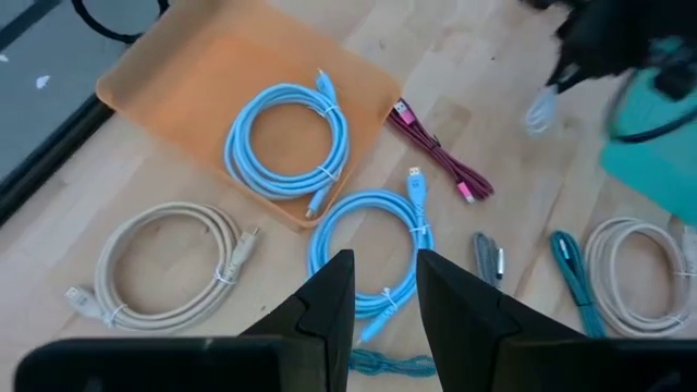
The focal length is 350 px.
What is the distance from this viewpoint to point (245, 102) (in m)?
0.419

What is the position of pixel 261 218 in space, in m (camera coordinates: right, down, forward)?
(-0.097, 0.021, 0.384)

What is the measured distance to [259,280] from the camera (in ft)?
1.198

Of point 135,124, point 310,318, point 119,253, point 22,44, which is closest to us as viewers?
point 310,318

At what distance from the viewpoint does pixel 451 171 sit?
416 mm

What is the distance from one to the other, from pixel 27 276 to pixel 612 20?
1.883ft

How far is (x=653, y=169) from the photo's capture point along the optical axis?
0.404 metres

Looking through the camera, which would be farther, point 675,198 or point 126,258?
point 675,198

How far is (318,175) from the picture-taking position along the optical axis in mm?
383

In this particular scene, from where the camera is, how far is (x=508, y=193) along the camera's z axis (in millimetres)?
426

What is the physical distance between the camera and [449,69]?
0.468 m

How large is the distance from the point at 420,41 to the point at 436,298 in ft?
1.517

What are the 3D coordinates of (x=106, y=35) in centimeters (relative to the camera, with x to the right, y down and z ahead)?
(-91.1, -61.0, 129.6)

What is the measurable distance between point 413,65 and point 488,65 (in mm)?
107

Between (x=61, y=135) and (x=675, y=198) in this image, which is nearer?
(x=61, y=135)

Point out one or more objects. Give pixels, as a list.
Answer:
- beige cable coil [163,261]

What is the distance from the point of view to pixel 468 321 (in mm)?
68

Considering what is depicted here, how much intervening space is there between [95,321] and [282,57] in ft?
1.164
